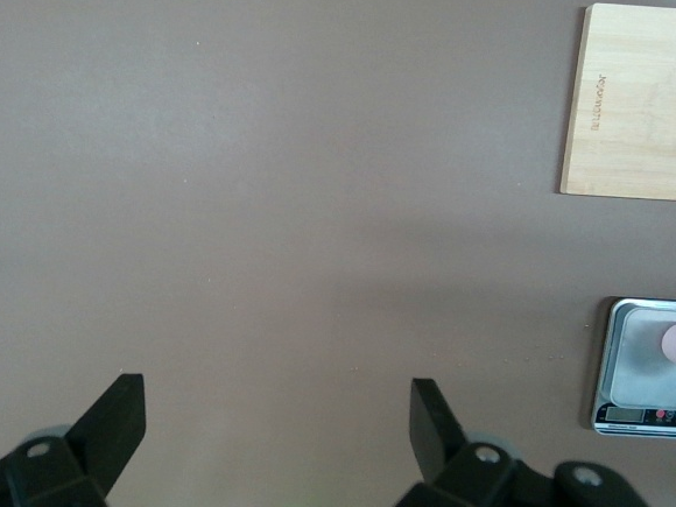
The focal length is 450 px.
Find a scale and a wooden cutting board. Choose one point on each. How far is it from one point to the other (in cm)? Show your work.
Scale: pixel (635, 391), depth ≈ 61.6 cm
Wooden cutting board: pixel (620, 152), depth ≈ 60.0 cm
Difference in the image plane ≈ 32.8 cm
Depth difference = 61.6 - 60.0 = 1.6 cm
Distance = sqrt(difference in the image plane^2 + depth difference^2) = sqrt(32.8^2 + 1.6^2) = 32.8 cm
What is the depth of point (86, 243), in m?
0.609
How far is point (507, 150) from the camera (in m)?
0.604
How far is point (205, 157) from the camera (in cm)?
59.7
